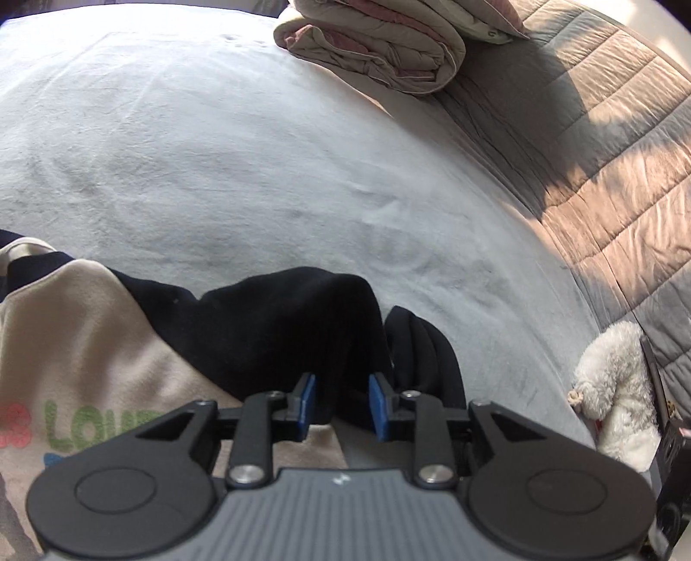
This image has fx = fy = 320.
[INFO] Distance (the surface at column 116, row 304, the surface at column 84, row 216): 11.0 centimetres
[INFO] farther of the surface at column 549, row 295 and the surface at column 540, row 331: the surface at column 549, row 295
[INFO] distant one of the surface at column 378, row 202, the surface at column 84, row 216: the surface at column 378, row 202
